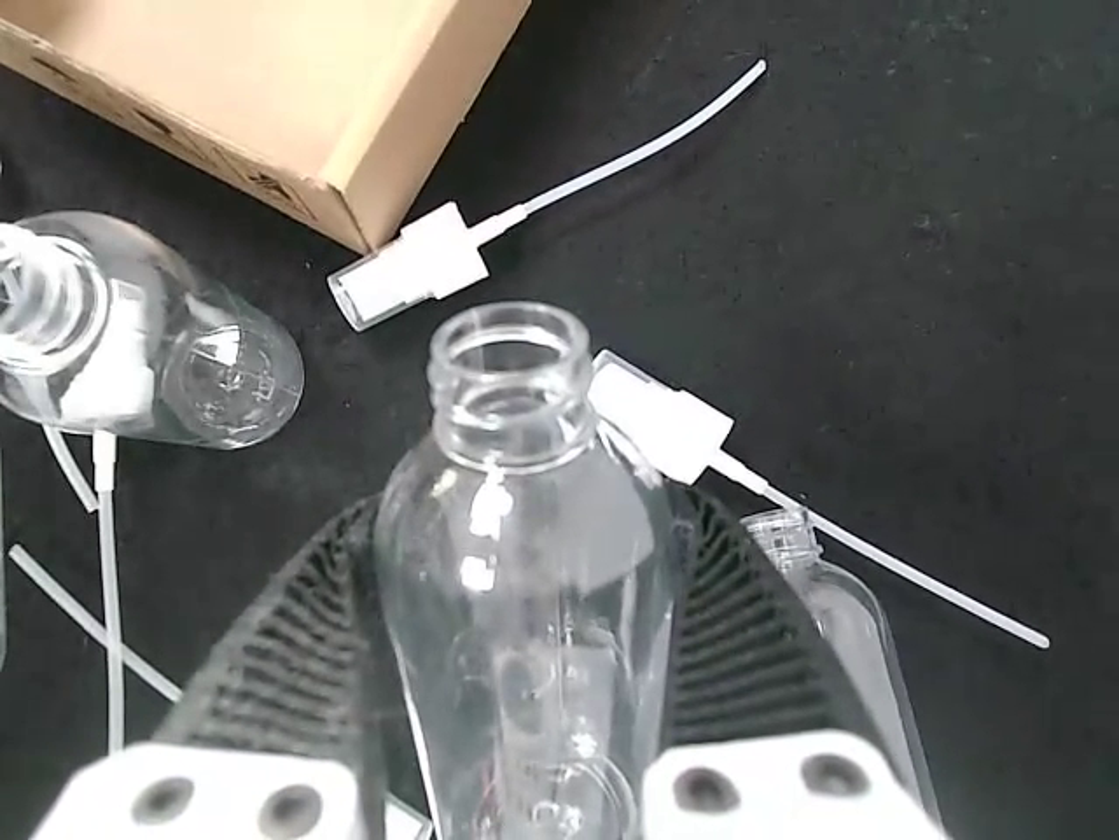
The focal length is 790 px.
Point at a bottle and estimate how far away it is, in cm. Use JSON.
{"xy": [126, 345], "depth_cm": 14.3}
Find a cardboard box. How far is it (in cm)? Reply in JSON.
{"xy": [324, 105], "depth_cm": 23.7}
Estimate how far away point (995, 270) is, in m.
0.237
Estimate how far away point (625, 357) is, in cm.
23.1
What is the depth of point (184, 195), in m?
0.236
